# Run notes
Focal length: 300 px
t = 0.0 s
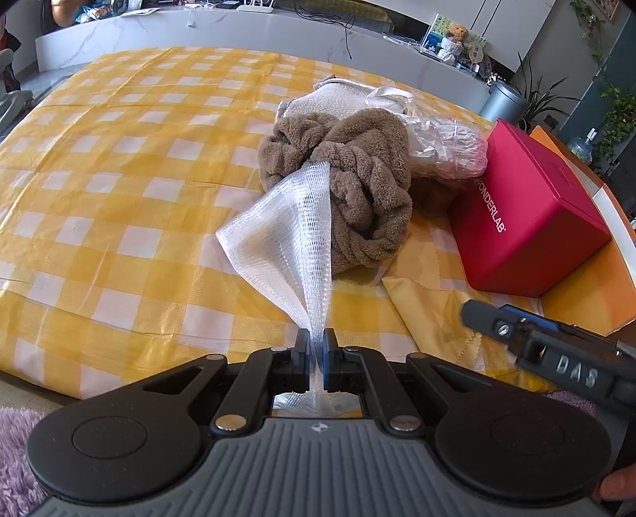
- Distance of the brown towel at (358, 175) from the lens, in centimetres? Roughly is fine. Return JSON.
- {"estimate_cm": 19}
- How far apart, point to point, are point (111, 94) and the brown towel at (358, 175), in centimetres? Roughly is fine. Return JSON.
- {"estimate_cm": 37}
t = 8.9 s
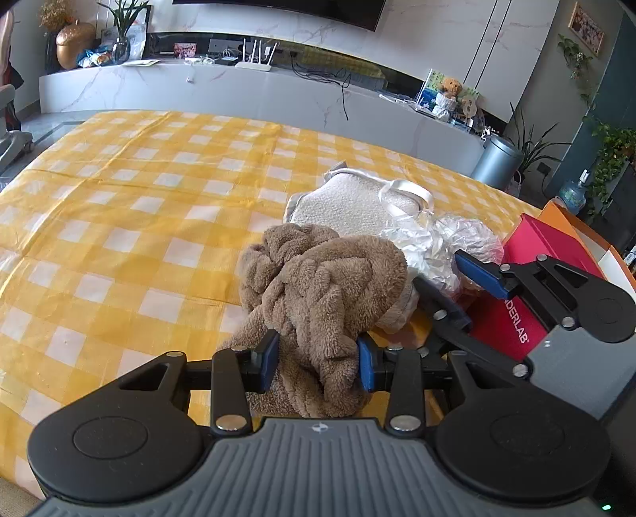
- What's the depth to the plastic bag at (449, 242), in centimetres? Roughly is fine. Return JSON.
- {"estimate_cm": 20}
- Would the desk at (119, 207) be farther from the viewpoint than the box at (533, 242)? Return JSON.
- {"estimate": true}
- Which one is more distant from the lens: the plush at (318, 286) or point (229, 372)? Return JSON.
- {"estimate": "plush at (318, 286)"}
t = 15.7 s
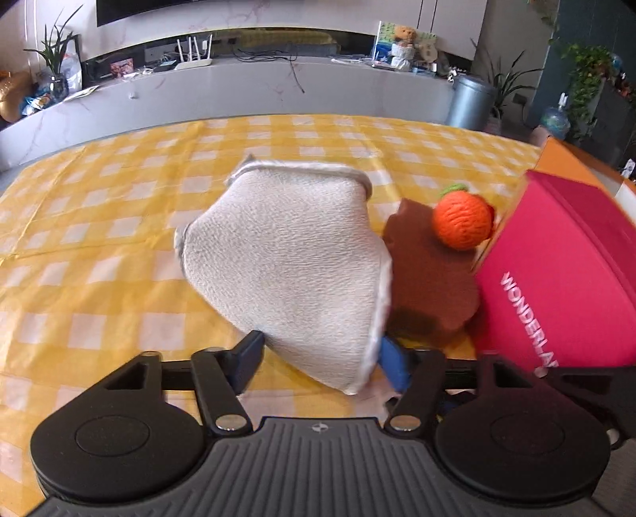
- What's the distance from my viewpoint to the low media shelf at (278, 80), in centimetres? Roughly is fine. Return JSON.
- {"estimate_cm": 128}
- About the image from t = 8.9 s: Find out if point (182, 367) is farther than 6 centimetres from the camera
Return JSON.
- {"estimate": true}
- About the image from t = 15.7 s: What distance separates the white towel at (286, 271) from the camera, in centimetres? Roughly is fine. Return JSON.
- {"estimate_cm": 15}
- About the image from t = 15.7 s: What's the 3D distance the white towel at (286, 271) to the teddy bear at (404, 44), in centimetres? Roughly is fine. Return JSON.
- {"estimate_cm": 180}
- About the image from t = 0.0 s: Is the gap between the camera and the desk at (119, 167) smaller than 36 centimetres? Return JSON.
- {"estimate": true}
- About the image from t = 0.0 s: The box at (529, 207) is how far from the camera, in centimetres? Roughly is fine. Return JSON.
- {"estimate_cm": 18}
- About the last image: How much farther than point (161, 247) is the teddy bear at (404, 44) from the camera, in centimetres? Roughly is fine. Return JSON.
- {"estimate_cm": 109}
